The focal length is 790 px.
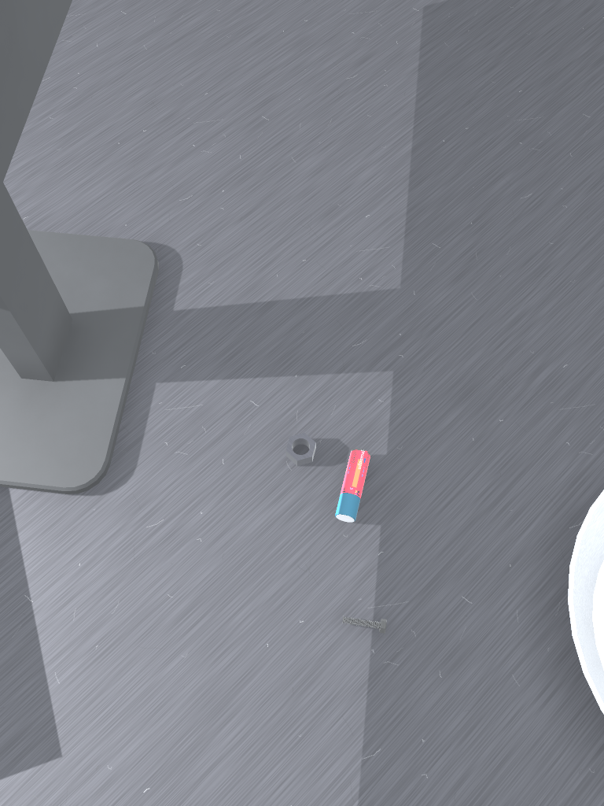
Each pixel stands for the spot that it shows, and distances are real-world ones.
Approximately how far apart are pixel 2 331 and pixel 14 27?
0.662 feet

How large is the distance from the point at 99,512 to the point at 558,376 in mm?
349

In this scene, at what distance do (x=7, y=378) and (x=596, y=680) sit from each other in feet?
1.471

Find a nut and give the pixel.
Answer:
(298,441)

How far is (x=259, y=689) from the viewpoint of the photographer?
0.496m

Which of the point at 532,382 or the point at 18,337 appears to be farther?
the point at 532,382

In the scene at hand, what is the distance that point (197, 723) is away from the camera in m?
0.488

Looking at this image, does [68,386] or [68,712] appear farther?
[68,386]

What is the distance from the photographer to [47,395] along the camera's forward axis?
0.582m

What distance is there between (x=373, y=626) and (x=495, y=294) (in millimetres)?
279

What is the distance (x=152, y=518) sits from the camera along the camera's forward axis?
548mm

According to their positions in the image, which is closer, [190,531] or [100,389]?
[190,531]

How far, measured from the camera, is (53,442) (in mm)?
564

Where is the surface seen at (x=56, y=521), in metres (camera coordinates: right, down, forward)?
(-0.170, 0.082, 0.548)

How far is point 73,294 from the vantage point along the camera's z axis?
622 millimetres

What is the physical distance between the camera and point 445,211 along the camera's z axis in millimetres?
665

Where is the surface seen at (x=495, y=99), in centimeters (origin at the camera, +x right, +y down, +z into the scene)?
(17.7, -27.7, 72.3)

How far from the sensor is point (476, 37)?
29.94 inches
